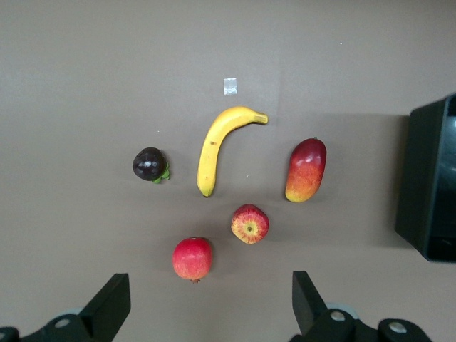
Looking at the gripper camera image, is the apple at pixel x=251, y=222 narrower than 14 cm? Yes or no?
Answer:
Yes
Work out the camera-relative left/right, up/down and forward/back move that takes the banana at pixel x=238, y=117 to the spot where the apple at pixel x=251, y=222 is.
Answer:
2.3 cm to the right; 18.9 cm down; 0.2 cm forward
